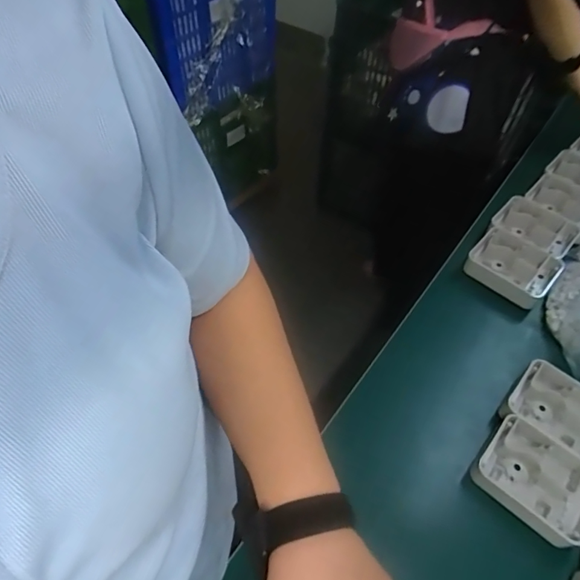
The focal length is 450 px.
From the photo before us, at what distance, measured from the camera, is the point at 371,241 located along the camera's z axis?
171.6cm

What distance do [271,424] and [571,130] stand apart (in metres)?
0.855

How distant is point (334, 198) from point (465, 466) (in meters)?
1.255

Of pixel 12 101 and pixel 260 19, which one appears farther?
pixel 260 19

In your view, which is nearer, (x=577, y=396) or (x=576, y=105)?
(x=577, y=396)

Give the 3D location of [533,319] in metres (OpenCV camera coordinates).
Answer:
(0.378, 0.045, 0.709)

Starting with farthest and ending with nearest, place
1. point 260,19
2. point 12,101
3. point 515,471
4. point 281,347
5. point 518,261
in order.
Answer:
point 260,19 → point 518,261 → point 515,471 → point 281,347 → point 12,101

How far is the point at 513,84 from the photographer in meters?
0.976

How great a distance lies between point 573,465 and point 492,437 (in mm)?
94

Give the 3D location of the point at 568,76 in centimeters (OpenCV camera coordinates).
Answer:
(50.4, -38.6, 81.0)

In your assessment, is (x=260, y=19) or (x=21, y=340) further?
(x=260, y=19)

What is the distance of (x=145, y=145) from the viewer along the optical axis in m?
0.215

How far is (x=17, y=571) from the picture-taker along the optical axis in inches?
6.70

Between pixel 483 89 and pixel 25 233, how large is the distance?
110.3cm

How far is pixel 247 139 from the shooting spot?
1477 millimetres

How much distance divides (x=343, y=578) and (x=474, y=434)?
1.337 ft

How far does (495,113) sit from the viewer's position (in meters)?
1.098

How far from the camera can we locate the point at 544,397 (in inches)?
24.38

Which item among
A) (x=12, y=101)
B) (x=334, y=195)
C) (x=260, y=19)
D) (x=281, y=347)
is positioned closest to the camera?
(x=12, y=101)

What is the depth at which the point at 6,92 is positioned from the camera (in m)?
0.160

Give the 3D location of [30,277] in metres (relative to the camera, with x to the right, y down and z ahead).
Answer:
(-0.100, -0.005, 0.168)

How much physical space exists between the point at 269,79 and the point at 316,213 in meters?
0.580

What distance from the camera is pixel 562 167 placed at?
839 millimetres
